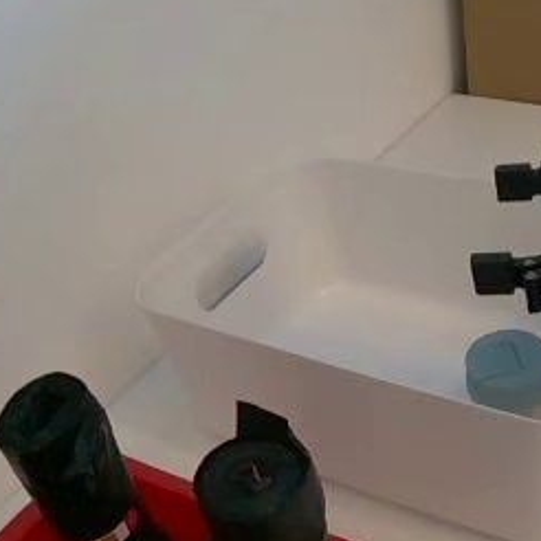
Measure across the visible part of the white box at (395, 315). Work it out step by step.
Physical size ~ 21.8 cm
Edges: (339, 482), (444, 176)
Apparent size = sqrt((444 - 339)**2 + (482 - 176)**2) = 324 px
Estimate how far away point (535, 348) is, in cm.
49.1
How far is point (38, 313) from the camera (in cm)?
54.6
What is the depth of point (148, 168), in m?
0.604
